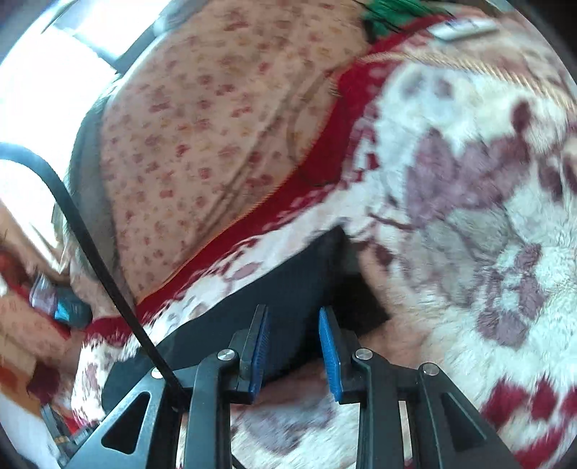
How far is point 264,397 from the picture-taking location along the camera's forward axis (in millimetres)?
165

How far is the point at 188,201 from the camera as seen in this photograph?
450 millimetres

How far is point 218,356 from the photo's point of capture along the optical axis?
7.8cm

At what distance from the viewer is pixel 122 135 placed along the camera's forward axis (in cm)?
39.5

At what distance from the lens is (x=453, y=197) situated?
0.129 meters

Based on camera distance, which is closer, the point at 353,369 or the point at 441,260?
the point at 353,369

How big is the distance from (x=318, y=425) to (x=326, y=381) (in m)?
0.037

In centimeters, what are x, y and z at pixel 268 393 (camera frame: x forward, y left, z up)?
(16.6, 1.9, -11.8)

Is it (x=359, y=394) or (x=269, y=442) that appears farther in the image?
(x=269, y=442)

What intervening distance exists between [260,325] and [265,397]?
109 mm

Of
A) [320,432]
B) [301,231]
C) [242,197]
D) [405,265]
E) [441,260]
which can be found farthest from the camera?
[242,197]

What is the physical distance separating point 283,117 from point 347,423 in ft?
1.453

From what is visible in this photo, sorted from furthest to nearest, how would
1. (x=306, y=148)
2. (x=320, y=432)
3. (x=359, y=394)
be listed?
(x=306, y=148) > (x=320, y=432) > (x=359, y=394)

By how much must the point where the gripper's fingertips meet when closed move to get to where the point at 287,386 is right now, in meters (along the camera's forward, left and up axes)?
(0.033, 0.004, -0.072)

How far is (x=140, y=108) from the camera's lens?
0.362 meters

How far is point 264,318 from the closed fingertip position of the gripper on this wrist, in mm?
26

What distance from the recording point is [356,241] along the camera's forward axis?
216 mm

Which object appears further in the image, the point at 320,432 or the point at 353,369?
the point at 320,432

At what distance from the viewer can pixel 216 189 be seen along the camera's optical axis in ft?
1.397

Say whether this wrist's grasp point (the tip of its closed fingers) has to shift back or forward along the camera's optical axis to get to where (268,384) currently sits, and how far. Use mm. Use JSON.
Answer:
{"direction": "forward", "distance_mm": 41}

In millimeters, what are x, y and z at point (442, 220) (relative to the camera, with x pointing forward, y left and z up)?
(145, -121, 28)

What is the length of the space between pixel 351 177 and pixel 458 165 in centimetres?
17.5

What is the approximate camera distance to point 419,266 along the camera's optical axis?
160 mm

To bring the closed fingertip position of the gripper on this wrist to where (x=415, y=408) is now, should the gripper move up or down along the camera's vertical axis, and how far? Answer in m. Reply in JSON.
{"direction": "down", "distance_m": 0.017}

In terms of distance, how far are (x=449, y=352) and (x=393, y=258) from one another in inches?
3.75

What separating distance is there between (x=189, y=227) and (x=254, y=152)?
22.1cm

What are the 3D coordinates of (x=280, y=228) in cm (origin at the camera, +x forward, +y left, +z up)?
(32.3, 1.4, 4.1)
